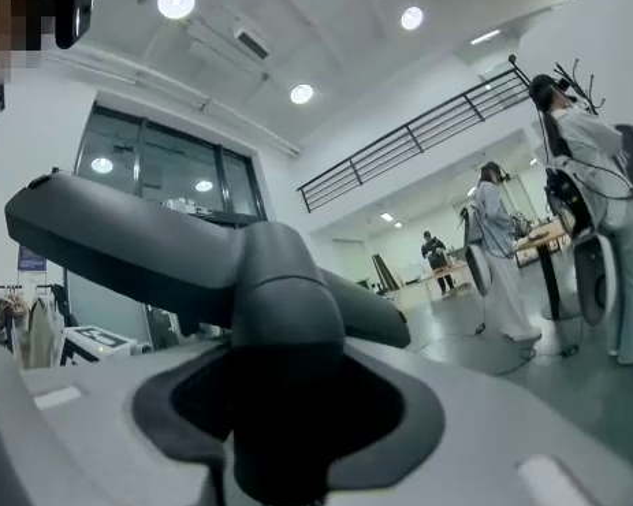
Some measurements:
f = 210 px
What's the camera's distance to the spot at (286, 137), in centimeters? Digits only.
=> 547.8
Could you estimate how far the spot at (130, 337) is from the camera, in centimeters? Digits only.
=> 177.6
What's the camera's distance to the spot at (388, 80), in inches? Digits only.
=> 165.9
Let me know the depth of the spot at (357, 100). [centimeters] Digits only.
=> 470.8
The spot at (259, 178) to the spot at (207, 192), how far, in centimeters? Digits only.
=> 148.3
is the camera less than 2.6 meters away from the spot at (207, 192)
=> no
